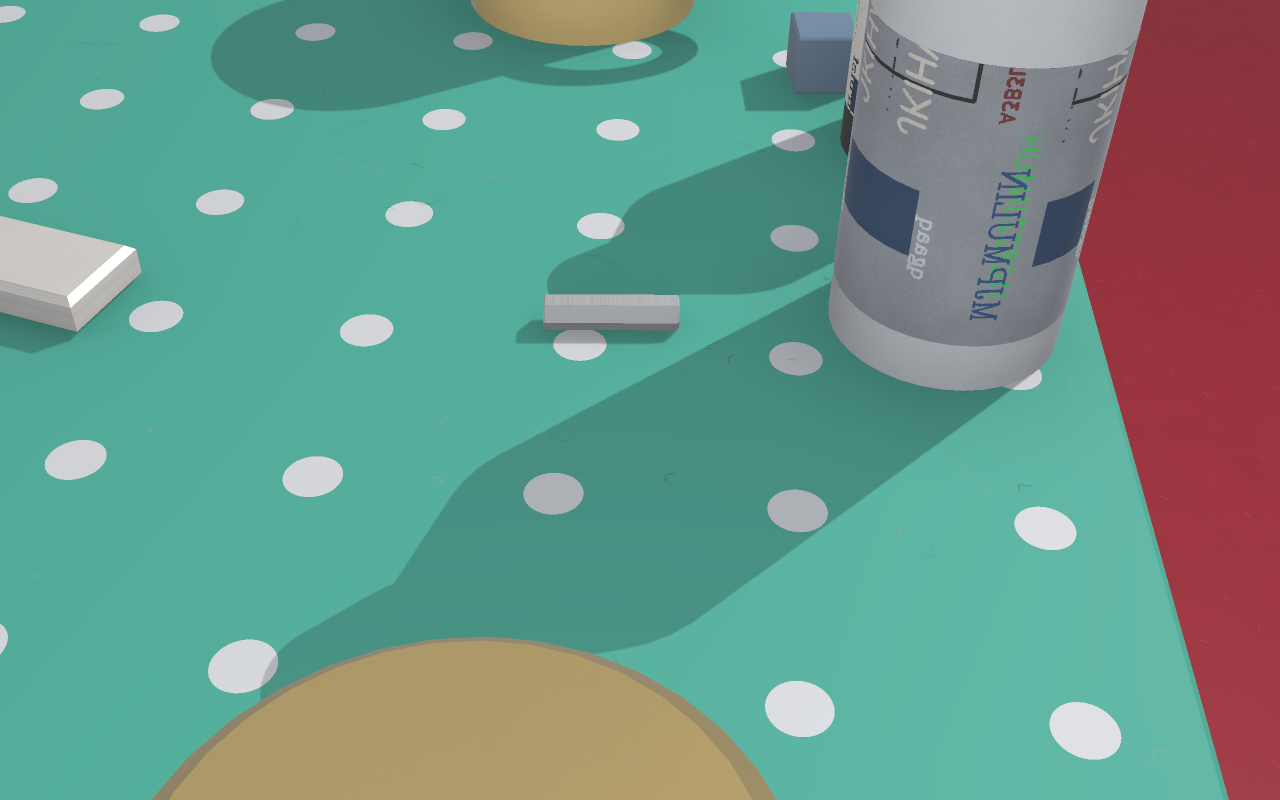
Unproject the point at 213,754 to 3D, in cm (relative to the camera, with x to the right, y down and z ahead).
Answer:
(-4.7, 3.9, 15.6)

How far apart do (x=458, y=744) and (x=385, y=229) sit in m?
0.295

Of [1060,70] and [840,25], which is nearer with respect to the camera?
[1060,70]

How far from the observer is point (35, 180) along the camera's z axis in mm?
449

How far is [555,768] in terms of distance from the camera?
156 millimetres

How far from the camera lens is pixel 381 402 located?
1.218 ft

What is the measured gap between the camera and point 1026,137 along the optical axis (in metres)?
0.331

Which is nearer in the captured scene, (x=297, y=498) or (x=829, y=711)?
(x=829, y=711)

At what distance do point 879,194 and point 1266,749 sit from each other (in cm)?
125.6

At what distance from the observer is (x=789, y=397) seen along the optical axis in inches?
14.83

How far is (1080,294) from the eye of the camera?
0.416m

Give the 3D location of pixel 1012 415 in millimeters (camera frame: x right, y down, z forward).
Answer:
(97, 4, 373)

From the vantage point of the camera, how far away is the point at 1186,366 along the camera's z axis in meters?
1.875

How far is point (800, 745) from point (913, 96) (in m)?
0.152

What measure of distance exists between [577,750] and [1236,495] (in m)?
1.690

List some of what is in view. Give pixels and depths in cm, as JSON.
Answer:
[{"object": "block", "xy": [819, 51], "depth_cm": 49.4}]

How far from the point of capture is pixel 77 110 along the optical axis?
1.586ft

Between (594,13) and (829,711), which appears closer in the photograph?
(829,711)
